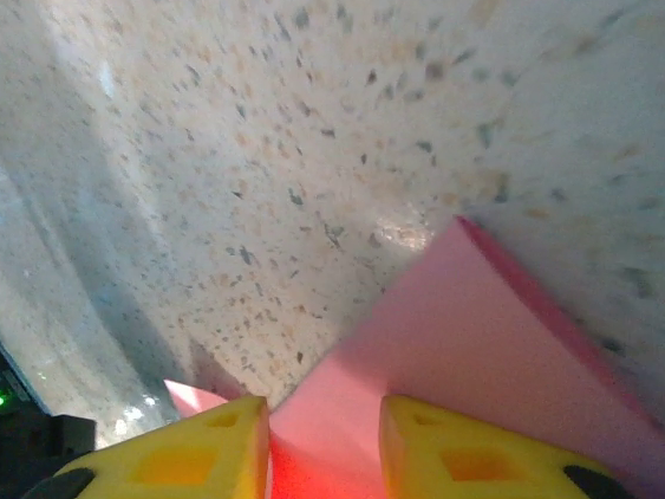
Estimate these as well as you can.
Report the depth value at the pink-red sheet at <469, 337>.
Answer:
Looks like 0.079 m.
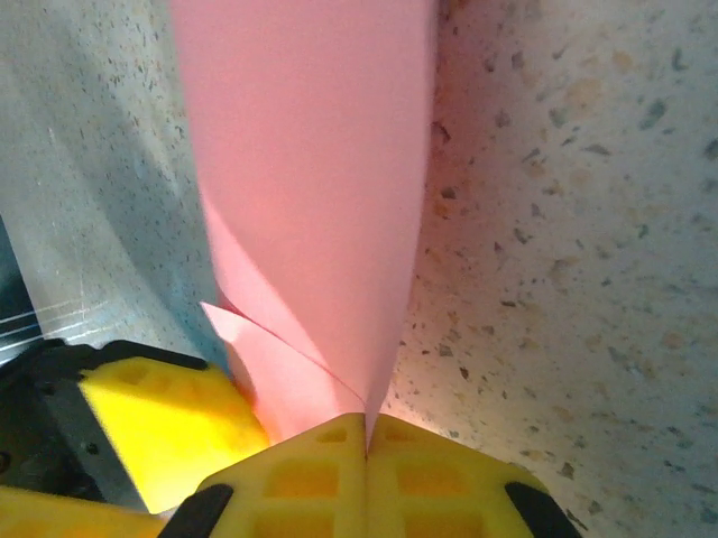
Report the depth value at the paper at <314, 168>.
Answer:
Looks like 0.096 m.
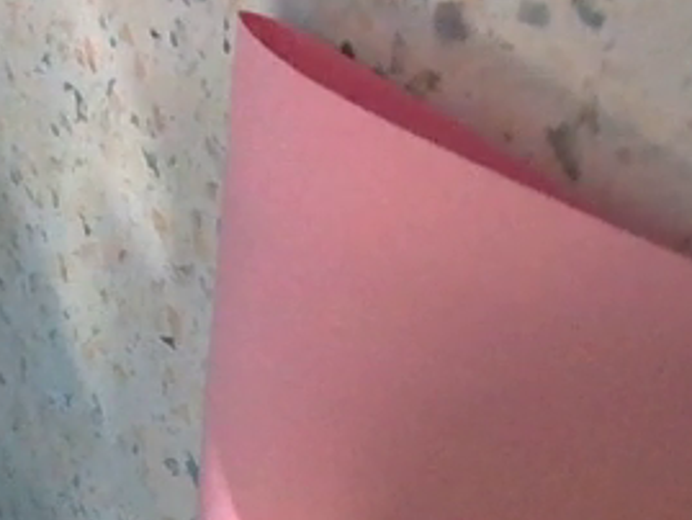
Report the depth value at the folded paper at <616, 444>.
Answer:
Looks like 0.060 m.
